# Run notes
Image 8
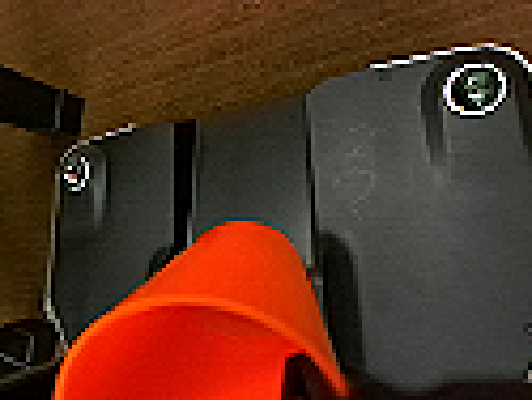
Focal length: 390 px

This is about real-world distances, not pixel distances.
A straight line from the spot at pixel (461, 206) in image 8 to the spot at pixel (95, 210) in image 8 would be 49.2 centimetres long.
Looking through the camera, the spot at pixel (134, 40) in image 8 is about 76.0 centimetres away.
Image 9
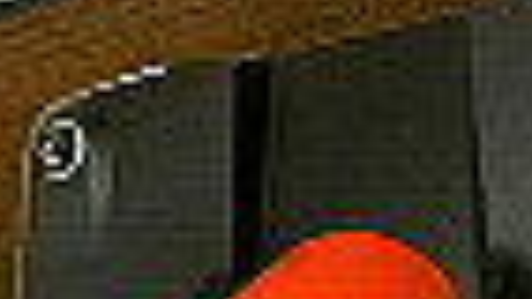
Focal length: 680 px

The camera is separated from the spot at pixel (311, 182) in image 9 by 54.0 centimetres.
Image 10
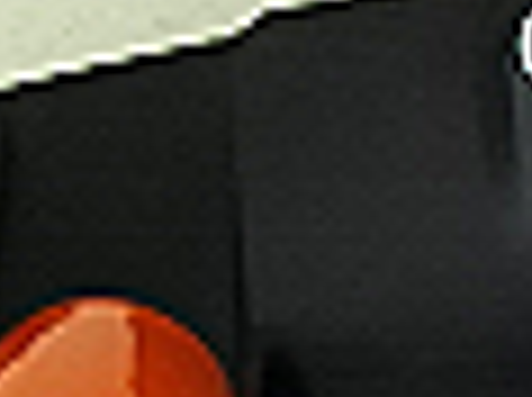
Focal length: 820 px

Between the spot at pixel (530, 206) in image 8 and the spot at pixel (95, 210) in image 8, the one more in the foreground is the spot at pixel (530, 206) in image 8.
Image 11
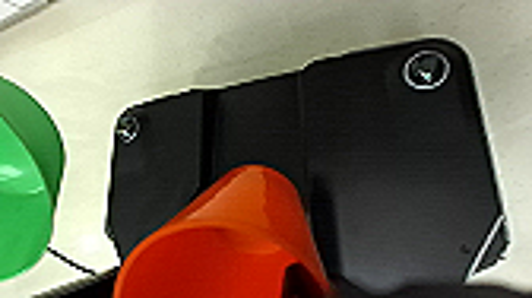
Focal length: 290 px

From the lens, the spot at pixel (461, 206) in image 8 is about 38.0 centimetres away.
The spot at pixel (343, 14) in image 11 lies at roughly 71.9 centimetres from the camera.
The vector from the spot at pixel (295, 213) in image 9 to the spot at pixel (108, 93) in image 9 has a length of 21.0 centimetres.
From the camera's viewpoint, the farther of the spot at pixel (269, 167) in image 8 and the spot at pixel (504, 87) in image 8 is the spot at pixel (269, 167) in image 8.
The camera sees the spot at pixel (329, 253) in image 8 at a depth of 41.3 centimetres.
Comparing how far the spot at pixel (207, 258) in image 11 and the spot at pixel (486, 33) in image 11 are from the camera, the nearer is the spot at pixel (207, 258) in image 11.
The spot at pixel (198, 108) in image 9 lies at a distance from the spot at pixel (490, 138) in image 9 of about 25.1 centimetres.
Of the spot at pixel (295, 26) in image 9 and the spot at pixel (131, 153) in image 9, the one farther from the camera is the spot at pixel (295, 26) in image 9.
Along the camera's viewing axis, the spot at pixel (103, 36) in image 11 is 101.4 centimetres out.
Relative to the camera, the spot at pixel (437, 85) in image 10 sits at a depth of 43.5 centimetres.
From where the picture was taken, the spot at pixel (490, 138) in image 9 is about 42.0 centimetres away.
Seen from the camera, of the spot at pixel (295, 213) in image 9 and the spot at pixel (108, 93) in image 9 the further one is the spot at pixel (108, 93) in image 9.
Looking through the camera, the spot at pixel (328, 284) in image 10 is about 42.2 centimetres away.
